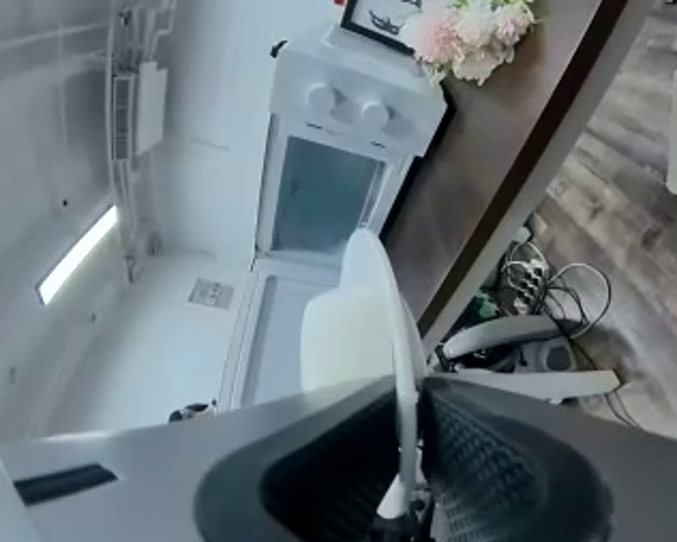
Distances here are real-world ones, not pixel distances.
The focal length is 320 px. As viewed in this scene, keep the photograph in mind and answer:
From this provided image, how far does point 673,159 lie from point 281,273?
98.9 cm

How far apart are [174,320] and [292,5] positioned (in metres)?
3.941

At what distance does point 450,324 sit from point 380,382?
373 millimetres

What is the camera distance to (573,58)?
0.606 ft

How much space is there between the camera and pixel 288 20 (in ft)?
9.364

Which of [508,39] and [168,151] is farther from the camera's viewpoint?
[168,151]

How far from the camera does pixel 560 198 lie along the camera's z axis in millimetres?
1086

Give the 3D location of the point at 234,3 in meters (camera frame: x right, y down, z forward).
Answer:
(-1.237, -2.678, 2.746)

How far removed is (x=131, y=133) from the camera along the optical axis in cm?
323.7

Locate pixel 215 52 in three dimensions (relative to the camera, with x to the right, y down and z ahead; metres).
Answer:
(-1.468, -2.303, 3.113)

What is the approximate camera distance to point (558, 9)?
198 millimetres

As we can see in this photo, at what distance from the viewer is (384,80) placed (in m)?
0.386

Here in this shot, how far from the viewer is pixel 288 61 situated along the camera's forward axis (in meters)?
0.379

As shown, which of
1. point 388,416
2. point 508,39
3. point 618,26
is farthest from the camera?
point 508,39

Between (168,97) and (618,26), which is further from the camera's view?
(168,97)

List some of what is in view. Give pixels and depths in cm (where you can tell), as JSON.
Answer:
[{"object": "plate", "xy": [371, 279]}, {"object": "microwave", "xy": [328, 185], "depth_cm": 60.7}, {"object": "flowers", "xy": [468, 26], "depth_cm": 26.7}]

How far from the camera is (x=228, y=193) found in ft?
14.337

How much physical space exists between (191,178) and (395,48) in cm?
433.5
